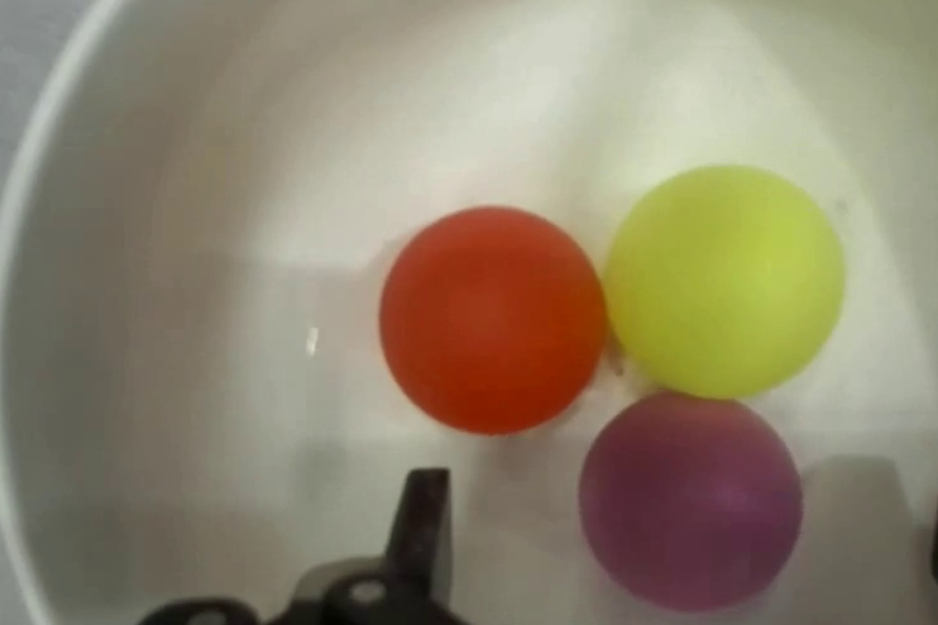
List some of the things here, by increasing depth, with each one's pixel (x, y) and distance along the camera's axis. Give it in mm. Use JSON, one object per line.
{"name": "yellow ball", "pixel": [721, 281], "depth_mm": 143}
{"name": "red ball", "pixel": [492, 320], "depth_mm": 147}
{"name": "purple ball", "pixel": [689, 504], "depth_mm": 149}

